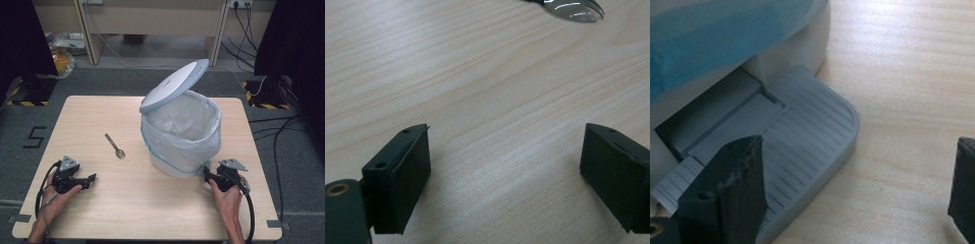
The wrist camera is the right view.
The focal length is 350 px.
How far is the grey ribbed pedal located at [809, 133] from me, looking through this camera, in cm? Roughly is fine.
approx. 11 centimetres
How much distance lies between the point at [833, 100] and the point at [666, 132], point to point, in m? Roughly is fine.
approx. 0.05 metres
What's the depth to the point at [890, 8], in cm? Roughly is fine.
approx. 18 centimetres
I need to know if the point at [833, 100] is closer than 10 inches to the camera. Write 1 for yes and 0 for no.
1
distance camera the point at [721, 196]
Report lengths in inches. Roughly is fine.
approx. 3 inches
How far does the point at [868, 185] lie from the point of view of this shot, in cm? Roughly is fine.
approx. 13 centimetres
